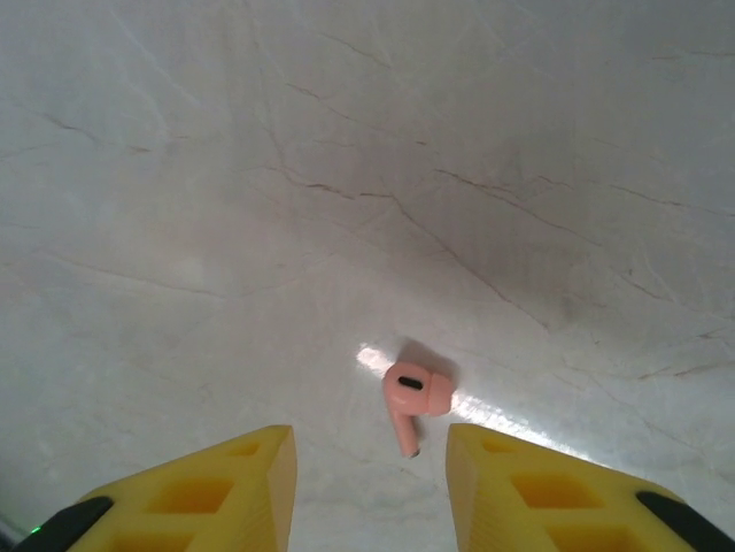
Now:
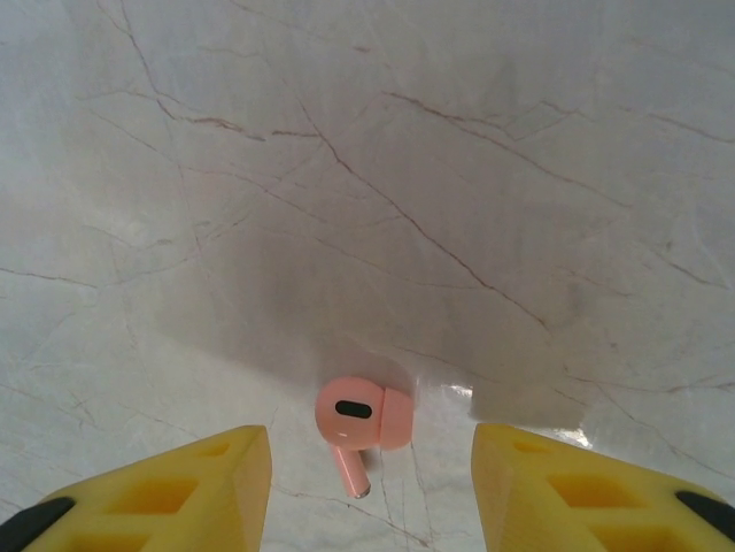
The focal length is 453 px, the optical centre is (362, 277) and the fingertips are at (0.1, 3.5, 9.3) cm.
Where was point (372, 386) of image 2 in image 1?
[423, 370]
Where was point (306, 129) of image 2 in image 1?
[382, 192]
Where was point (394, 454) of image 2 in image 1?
[439, 421]
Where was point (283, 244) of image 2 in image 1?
[363, 269]
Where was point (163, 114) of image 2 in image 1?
[287, 181]
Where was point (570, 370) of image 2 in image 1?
[566, 362]
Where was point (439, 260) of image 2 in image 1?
[471, 281]
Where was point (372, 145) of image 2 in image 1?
[427, 203]
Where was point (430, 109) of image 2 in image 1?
[465, 180]
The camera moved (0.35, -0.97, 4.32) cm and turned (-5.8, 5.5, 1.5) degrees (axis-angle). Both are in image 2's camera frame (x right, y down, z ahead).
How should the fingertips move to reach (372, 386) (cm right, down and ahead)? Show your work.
In image 1: (423, 370)
Lens distortion: small
Without the rotation = (423, 370) rotated by (5.8, -5.5, -1.5) degrees = (380, 321)
Parallax in y = 321 - 386 = -65 px
Pixels from centre = 321 - 277 = 44 px
Depth = (focal length × move down - pixels from centre × move ahead) / parallax = (453 × (-0.97) - 44 × 4.32) / (-65) = (-439.41 - 190.08) / (-65) = -629.49 / (-65) = 9.7 cm
Right of the camera = (x - centre x) × depth / focal length = (372 - 362) × 9.7 / 453 = 0.2 cm
Down from the camera = (y - centre y) × depth / focal length = (386 - 277) × 9.7 / 453 = 2.3 cm
Offset = (right, down, depth) - fingertips = (0.2, 2.3, 9.7) - (0.1, 3.5, 9.3) = (0.1, -1.2, 0.4) cm
Between the fingers? maybe
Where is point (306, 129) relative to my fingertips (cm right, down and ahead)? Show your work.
In image 1: (382, 192)
Lens distortion: small
Without the rotation = (382, 192) rotated by (5.8, -5.5, -1.5) degrees = (336, 143)
Parallax in x = 336 - 306 = 30 px
Pixels from centre = 336 - 362 = -26 px
Depth = (focal length × move right - pixels from centre × move ahead) / parallax = (453 × 0.35 - (-26) × 4.32) / 30 = (158.55 - (-112.32)) / 30 = 270.87 / 30 = 9.0 cm
Right of the camera = (x - centre x) × depth / focal length = (306 - 362) × 9.0 / 453 = -1.1 cm
Down from the camera = (y - centre y) × depth / focal length = (129 - 277) × 9.0 / 453 = -2.9 cm
Offset = (right, down, depth) - fingertips = (-1.1, -2.9, 9.0) - (0.1, 3.5, 9.3) = (-1.2, -6.4, -0.3) cm
Between the fingers? no
